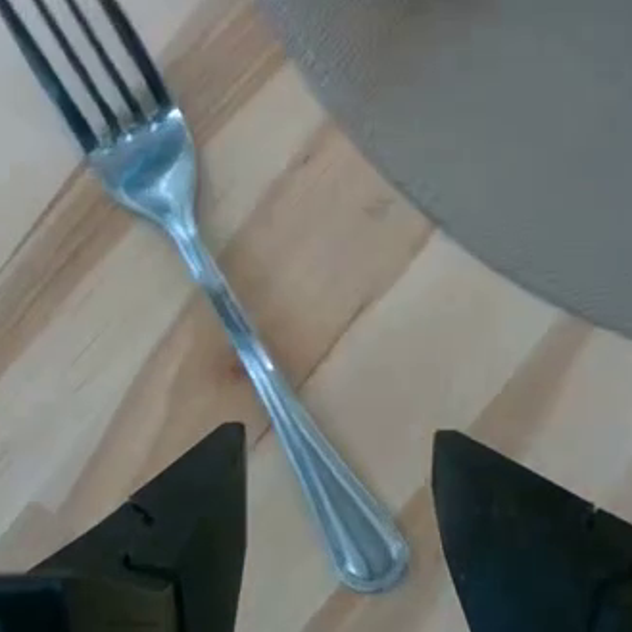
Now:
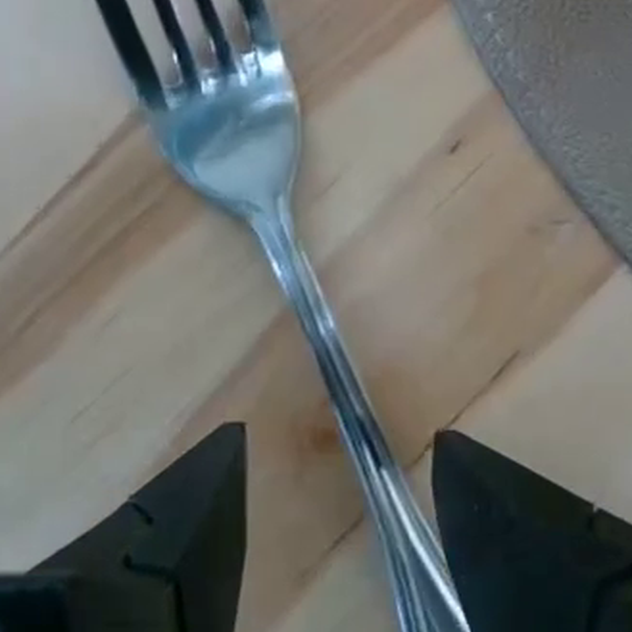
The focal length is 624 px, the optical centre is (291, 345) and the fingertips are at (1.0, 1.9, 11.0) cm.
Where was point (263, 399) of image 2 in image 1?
[189, 349]
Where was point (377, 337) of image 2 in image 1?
[265, 297]
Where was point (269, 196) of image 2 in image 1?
[179, 210]
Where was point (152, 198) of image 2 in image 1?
[100, 218]
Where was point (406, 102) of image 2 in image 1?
[268, 132]
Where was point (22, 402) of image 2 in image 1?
[28, 365]
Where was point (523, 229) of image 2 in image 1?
[361, 209]
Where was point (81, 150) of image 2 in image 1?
[50, 190]
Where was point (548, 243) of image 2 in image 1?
[381, 217]
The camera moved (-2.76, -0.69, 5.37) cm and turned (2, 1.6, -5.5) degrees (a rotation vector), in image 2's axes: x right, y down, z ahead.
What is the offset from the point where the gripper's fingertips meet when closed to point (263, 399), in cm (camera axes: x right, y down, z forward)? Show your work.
Same point in image 1: (189, 349)
Lens distortion: small
Corrected for the turn = (189, 349) rotated by (-2, -1.6, 5.5) degrees = (170, 360)
Shift in x = 170 - 263 = -93 px
Pixels from centre = 170 - 291 = -121 px
Depth = (focal length * move right - pixels from centre * move ahead) / shift = (624 * (-2.76) - (-121) * 5.37) / (-93) = (-1722.24 - (-649.77)) / (-93) = -1072.47 / (-93) = 11.5 cm
Right of the camera = (x - centre x) * depth / focal length = (263 - 291) * 11.5 / 624 = -0.5 cm
Down from the camera = (y - centre y) * depth / focal length = (399 - 345) * 11.5 / 624 = 1.0 cm
From the fingertips = (right, down, depth) - fingertips = (-0.5, 1.0, 11.5) - (1.0, 1.9, 11.0) = (-1.5, -0.9, 0.5) cm
Between the fingers? maybe
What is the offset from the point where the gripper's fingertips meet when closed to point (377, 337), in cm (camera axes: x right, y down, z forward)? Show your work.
Same point in image 1: (265, 297)
Lens distortion: small
Corrected for the turn = (265, 297) rotated by (-2, -1.6, 5.5) degrees = (251, 316)
Shift in x = 251 - 377 = -126 px
Pixels from centre = 251 - 291 = -40 px
Depth = (focal length * move right - pixels from centre * move ahead) / shift = (624 * (-2.76) - (-40) * 5.37) / (-126) = (-1722.24 - (-214.8)) / (-126) = -1507.44 / (-126) = 12.0 cm
Right of the camera = (x - centre x) * depth / focal length = (377 - 291) * 12.0 / 624 = 1.7 cm
Down from the camera = (y - centre y) * depth / focal length = (337 - 345) * 12.0 / 624 = -0.2 cm
From the fingertips = (right, down, depth) - fingertips = (1.7, -0.2, 12.0) - (1.0, 1.9, 11.0) = (0.7, -2.1, 1.0) cm
Between the fingers? no
